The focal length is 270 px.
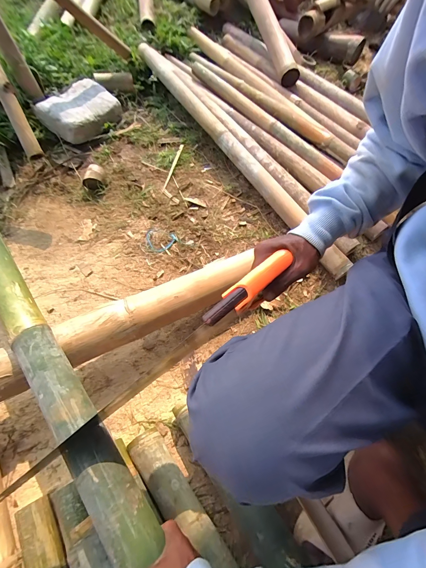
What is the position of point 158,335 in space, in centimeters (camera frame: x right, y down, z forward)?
(-13.0, 12.2, 63.6)

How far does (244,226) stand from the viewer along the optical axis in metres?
0.809

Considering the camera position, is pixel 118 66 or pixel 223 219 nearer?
pixel 223 219

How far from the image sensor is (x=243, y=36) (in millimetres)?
1264

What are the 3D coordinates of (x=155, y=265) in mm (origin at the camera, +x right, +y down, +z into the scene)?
(-159, -52, 740)

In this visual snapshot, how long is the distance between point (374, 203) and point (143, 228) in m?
0.613

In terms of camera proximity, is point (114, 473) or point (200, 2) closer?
point (114, 473)

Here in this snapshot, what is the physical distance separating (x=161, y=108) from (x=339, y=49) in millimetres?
795

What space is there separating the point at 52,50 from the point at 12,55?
22.7 cm

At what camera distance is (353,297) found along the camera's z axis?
0.914 ft

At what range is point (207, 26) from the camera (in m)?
1.245

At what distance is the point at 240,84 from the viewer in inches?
41.28

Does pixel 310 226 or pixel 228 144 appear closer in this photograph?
pixel 310 226

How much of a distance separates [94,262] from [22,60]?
73.1cm

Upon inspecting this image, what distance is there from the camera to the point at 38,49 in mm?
936

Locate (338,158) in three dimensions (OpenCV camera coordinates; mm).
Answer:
(393, -393, 838)

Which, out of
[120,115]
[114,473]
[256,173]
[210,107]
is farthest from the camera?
[120,115]

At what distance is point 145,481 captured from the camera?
467 mm

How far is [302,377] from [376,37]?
1.872m

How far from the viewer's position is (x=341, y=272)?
2.263 ft

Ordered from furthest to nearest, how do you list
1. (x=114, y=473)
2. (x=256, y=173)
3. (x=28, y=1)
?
(x=28, y=1) → (x=256, y=173) → (x=114, y=473)

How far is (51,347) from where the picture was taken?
427 millimetres

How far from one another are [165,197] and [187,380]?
1.890 ft
